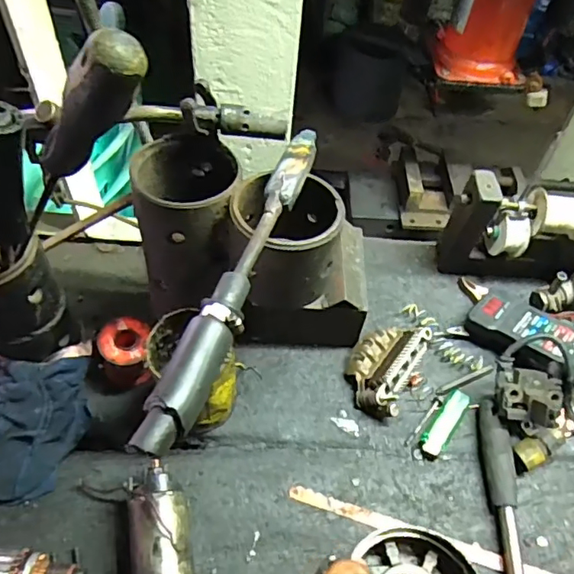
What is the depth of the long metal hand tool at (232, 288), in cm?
37.0
